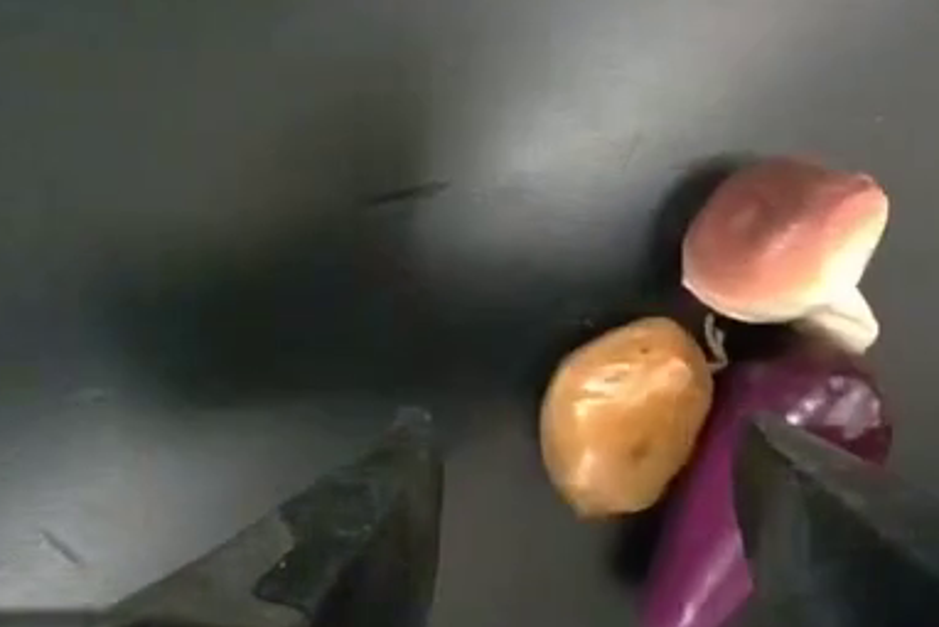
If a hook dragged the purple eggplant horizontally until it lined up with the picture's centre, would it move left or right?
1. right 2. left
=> 2
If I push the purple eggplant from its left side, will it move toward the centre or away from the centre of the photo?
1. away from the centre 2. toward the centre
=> 1
